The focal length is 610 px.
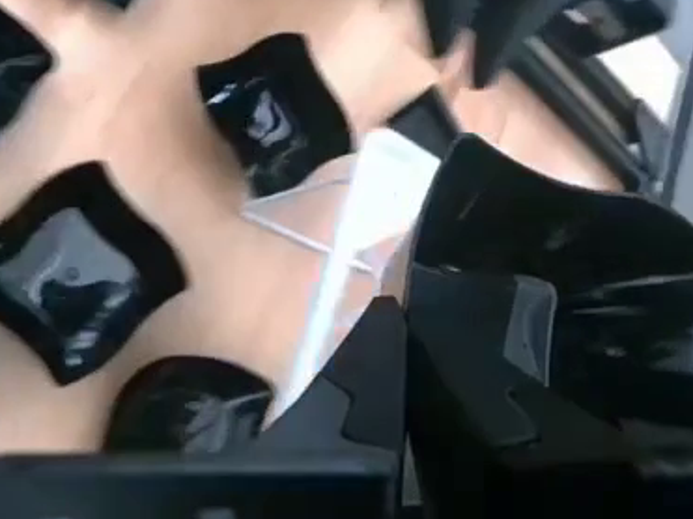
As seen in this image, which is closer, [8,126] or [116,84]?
[8,126]

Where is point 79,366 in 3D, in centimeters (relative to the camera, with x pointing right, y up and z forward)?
(-13.3, -5.3, 30.1)

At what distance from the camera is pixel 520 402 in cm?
6.8

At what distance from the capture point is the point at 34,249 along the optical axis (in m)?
0.316

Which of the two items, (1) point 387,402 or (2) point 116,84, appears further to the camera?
(2) point 116,84

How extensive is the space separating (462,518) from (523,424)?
0.014 meters

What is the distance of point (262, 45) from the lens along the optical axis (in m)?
0.368

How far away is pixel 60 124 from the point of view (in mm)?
332

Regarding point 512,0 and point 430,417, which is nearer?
point 430,417

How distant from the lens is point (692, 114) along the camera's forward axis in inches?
95.81

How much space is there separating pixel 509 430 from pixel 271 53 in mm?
349

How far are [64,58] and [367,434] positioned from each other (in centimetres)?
34.4

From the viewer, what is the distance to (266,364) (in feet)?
1.283

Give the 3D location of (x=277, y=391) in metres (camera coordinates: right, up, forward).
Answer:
(-0.045, -0.084, 0.393)

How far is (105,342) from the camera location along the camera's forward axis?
313 millimetres

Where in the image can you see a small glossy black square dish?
(557, 267)

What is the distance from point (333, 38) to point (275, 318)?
208 millimetres

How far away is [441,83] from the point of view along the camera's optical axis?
0.494m
